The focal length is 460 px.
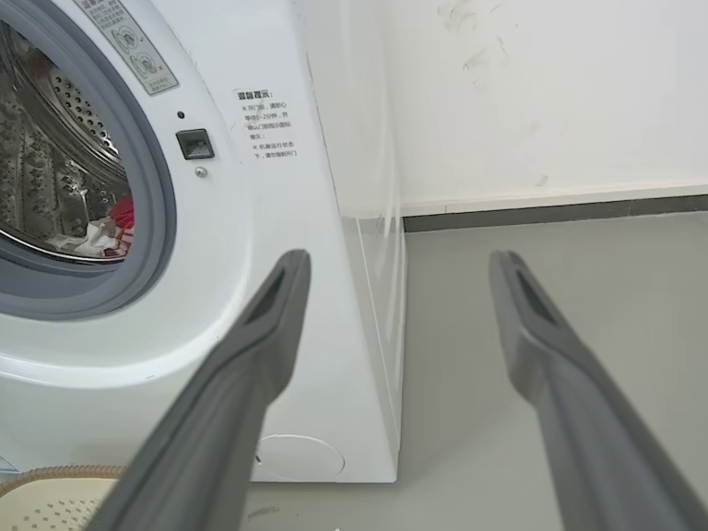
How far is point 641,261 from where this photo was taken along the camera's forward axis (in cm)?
84.6

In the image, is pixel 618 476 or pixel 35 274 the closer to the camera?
pixel 618 476

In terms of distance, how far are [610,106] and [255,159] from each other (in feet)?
2.581

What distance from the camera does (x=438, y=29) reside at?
31.29 inches

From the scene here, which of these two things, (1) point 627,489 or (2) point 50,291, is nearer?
(1) point 627,489

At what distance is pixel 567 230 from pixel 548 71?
0.346 metres

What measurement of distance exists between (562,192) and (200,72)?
0.851 metres

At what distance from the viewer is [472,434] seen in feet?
2.127

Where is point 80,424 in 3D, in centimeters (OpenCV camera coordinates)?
(-32.3, 18.8, 57.3)

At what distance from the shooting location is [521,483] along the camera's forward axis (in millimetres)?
581

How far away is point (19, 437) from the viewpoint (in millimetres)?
615

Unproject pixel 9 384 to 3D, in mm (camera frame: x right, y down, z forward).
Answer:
(-382, 132, 537)

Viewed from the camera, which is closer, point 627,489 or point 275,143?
point 627,489

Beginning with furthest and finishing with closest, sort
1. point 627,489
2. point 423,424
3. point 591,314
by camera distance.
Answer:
point 591,314 → point 423,424 → point 627,489

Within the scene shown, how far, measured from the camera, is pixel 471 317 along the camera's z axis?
0.824 m

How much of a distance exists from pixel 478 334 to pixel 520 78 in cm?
48.5

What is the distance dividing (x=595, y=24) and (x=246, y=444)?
0.917 m

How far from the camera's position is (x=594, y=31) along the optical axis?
2.454 ft

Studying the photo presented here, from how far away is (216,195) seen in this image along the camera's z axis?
36.8cm

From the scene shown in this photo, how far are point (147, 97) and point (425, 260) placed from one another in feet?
2.387

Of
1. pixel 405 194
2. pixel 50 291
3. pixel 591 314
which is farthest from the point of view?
pixel 405 194

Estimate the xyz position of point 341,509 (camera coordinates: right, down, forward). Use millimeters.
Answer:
(-15, 312, 604)

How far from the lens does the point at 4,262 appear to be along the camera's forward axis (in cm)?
52.0
